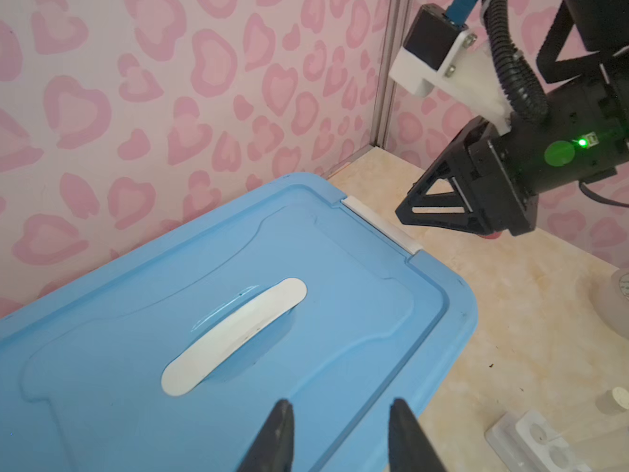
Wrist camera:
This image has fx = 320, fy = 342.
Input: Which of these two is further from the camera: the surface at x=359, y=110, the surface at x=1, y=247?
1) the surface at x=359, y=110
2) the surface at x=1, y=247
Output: 1
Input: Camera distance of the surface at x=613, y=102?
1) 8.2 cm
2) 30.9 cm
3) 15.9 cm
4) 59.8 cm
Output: 3
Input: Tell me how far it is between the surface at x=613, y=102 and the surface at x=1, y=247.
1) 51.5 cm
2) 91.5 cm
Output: 1
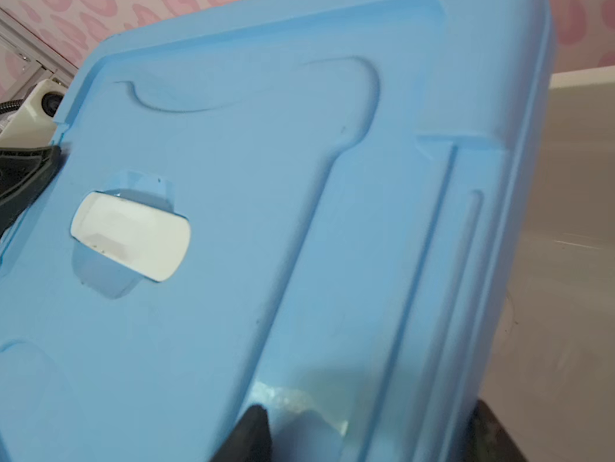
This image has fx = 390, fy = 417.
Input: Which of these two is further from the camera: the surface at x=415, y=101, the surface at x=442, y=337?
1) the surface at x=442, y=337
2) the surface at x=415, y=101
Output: 2
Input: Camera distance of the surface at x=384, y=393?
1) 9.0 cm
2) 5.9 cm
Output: 1
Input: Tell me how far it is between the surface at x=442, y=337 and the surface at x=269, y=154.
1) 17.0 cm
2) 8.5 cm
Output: 2
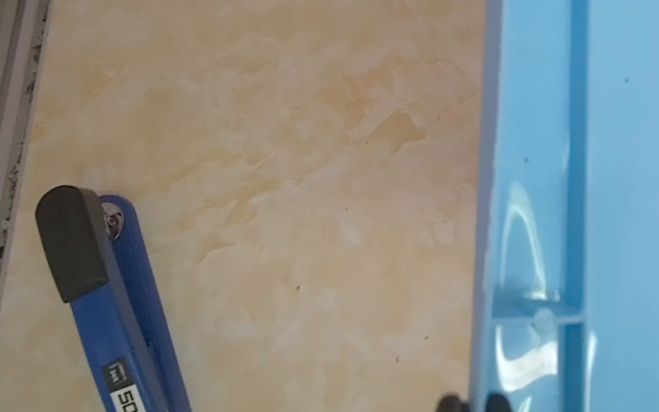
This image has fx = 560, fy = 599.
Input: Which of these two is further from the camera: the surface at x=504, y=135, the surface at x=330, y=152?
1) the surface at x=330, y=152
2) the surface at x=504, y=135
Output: 1
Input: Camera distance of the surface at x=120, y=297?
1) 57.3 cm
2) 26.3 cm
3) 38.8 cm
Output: 3
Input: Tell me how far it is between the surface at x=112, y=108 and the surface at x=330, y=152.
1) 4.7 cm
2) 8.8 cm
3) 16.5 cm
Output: 3
